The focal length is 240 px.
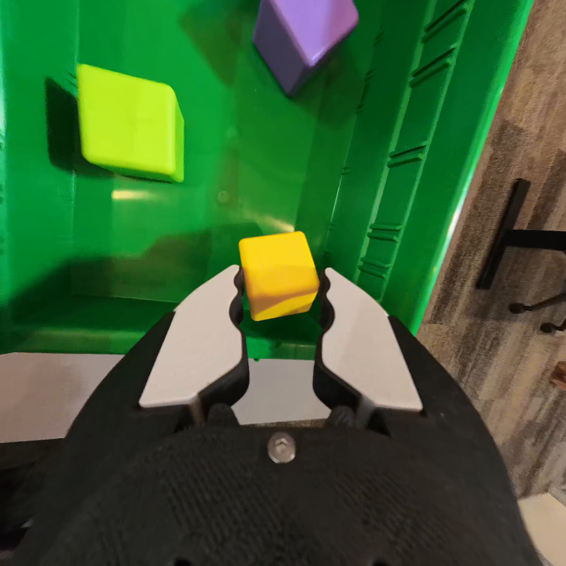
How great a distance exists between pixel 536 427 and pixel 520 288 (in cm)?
139.8

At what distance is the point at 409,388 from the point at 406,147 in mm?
140

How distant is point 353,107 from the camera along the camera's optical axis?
187 millimetres

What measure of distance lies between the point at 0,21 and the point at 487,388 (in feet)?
7.334

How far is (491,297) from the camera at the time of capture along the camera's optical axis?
1.345m

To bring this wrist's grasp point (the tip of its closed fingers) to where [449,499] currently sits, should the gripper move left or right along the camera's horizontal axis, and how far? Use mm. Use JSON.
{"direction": "right", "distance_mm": 31}

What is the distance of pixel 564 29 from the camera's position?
1.023m

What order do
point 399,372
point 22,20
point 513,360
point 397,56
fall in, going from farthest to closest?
1. point 513,360
2. point 397,56
3. point 22,20
4. point 399,372

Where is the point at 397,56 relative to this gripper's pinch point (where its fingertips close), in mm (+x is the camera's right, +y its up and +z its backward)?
(76, 143, -11)

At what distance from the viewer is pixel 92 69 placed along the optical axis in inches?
4.30

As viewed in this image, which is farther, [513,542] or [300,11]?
[300,11]

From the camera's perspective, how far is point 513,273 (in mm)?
1332

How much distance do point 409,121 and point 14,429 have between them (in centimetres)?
35.1

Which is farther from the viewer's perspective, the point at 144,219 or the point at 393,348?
the point at 144,219

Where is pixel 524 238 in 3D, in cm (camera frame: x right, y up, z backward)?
(114.2, 21.1, -112.3)

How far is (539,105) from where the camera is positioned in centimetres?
108.9

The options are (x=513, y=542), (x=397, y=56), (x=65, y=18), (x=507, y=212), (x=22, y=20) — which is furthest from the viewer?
(x=507, y=212)

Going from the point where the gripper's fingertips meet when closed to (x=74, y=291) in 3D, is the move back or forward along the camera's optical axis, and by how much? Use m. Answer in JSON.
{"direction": "forward", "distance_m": 0.019}

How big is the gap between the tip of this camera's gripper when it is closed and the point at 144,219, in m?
0.106

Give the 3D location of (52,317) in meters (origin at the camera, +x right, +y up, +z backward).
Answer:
(-0.133, -0.020, -0.137)

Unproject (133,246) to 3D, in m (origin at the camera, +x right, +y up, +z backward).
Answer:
(-0.106, 0.026, -0.169)

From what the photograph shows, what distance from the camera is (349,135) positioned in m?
0.192

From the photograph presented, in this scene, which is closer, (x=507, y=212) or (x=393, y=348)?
(x=393, y=348)

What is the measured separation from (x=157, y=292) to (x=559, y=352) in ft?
8.633

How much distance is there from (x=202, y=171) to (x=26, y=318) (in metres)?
0.135

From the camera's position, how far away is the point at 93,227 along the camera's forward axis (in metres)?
0.159

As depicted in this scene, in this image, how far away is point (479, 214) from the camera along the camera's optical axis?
115.9cm
